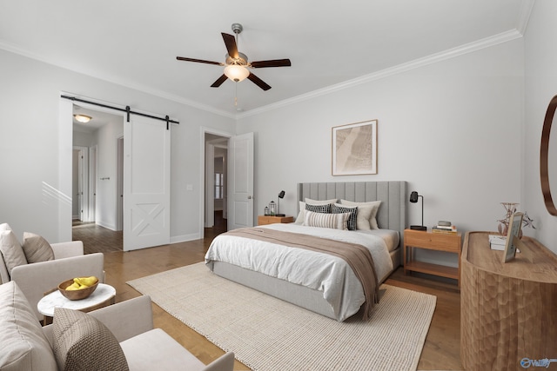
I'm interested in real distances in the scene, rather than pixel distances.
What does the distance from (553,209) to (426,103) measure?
2.21m

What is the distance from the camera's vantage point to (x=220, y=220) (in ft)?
29.1

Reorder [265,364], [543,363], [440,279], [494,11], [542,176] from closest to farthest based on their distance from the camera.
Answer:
[543,363] < [265,364] < [542,176] < [494,11] < [440,279]

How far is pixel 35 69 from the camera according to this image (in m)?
3.59

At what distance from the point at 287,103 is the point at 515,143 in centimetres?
367

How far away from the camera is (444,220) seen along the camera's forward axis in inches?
136

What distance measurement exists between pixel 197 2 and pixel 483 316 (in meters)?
3.39

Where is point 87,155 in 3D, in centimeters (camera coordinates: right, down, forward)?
(-582, -90, 777)

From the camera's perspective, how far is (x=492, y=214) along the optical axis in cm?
315

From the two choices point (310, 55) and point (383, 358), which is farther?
point (310, 55)

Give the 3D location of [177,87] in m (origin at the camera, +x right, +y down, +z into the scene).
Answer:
(-1.87, -1.81, 4.70)

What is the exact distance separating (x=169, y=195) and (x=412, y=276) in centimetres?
437

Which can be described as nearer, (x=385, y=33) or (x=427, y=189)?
(x=385, y=33)

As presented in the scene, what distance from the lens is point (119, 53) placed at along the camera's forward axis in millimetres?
3533

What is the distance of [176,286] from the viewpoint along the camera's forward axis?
116 inches

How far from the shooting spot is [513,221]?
165 centimetres

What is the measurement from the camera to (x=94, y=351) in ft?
2.44

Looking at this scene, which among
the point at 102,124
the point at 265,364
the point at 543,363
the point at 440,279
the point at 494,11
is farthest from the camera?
the point at 102,124

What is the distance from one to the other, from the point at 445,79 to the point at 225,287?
3.94 m

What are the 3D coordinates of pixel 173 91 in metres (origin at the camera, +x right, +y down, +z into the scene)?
(-2.02, -1.81, 4.92)

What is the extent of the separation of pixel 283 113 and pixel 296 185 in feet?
5.15

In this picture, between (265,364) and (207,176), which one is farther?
(207,176)

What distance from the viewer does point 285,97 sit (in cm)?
517
